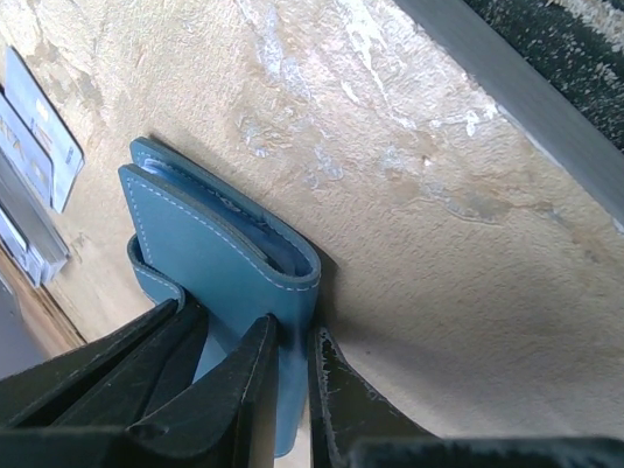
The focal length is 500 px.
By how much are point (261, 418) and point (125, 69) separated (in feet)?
0.402

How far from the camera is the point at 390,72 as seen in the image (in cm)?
9.2

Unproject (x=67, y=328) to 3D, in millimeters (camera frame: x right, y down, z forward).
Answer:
(-204, 79, 417)

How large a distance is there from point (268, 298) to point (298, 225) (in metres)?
0.021

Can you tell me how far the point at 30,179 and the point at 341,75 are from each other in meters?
0.236

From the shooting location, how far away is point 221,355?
173 millimetres

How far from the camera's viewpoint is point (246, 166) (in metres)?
0.137

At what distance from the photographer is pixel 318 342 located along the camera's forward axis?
11.6cm

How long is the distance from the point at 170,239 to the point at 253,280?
3.4cm

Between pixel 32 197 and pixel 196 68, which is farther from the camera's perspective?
pixel 32 197

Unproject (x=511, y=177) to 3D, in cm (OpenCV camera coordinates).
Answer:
(3.4, -1.0, 8.5)

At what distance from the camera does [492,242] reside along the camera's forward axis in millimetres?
94

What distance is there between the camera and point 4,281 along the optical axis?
1.512 ft

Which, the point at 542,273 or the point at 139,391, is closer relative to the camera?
the point at 542,273

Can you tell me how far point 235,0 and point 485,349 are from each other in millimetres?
94

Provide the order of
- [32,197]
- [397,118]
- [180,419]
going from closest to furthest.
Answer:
[180,419]
[397,118]
[32,197]

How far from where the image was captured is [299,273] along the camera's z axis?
0.439 ft

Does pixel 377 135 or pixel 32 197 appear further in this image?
pixel 32 197

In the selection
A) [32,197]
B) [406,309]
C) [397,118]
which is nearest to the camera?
[397,118]

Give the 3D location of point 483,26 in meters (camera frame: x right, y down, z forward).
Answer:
(0.031, -0.037, 0.090)

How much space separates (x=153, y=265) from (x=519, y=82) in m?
0.128

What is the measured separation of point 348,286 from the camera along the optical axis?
13.2 centimetres

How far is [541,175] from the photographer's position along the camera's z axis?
0.268 feet
